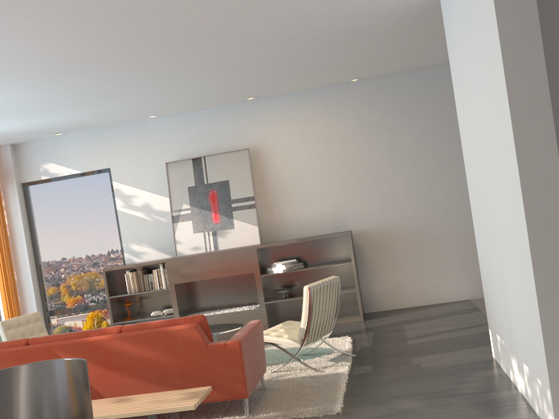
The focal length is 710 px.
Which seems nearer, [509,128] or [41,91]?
[509,128]

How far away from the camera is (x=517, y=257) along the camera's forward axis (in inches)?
172

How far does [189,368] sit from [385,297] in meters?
5.03

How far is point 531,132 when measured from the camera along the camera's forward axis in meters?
3.97

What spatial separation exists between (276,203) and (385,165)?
1.57 m

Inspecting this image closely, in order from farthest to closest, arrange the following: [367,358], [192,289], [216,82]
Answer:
1. [192,289]
2. [216,82]
3. [367,358]

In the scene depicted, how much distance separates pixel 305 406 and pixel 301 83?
4995 mm

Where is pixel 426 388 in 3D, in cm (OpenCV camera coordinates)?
(113, 138, 544)

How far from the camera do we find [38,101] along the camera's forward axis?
25.7ft

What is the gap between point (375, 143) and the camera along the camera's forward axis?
9764 millimetres

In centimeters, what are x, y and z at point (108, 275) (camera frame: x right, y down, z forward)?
(-234, 91, 969)

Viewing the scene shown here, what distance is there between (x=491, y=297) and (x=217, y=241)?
15.5 ft

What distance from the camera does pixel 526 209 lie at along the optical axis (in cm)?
397

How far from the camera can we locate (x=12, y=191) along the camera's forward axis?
10340mm

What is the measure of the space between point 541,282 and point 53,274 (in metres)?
8.12

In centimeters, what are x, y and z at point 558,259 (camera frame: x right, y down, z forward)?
(154, 28, 395)

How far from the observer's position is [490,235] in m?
5.34

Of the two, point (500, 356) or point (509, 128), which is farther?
point (500, 356)

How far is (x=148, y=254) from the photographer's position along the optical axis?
1020 cm

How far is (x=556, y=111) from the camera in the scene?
4.95 meters

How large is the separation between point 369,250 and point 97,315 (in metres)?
4.09

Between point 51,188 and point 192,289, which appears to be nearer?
point 192,289

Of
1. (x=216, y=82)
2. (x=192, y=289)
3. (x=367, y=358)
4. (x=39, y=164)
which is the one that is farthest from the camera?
(x=39, y=164)
